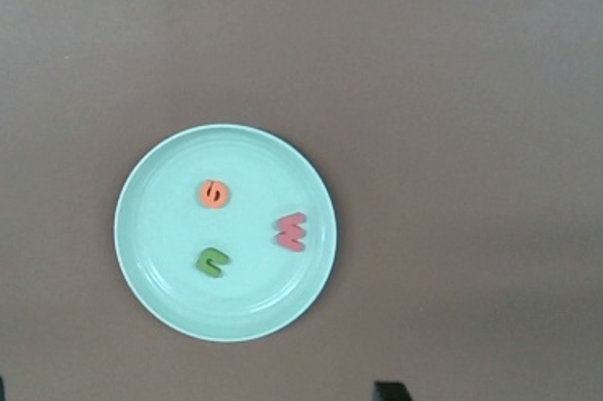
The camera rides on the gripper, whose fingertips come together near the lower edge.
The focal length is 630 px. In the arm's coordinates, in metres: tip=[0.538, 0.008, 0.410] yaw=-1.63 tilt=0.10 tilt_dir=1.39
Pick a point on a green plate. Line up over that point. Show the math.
Green plate: at (175, 303)
Spot straight below the gripper: (263, 186)
Gap right in the image ≈ -0.083 m
Gap up in the image ≈ -0.109 m
Image right, in the arm's axes = (cos(yaw), sin(yaw)) = (cos(-1.63), sin(-1.63)) = (-0.059, -0.998)
Image up, in the arm's axes = (-sin(yaw), cos(yaw)) = (0.998, -0.059)
Move = gap right × image right + gap up × image up = -0.083 × (-0.059, -0.998) + (-0.109) × (0.998, -0.059) = (-0.104, 0.089) m
Goal = tip + move = (0.538, 0.008) + (-0.104, 0.089) = (0.434, 0.097) m
Distance to move = √((-0.104)² + 0.089²) = 0.137 m
Already lined up (within 0.02 m)? 0.137 ≥ 0.02, so no
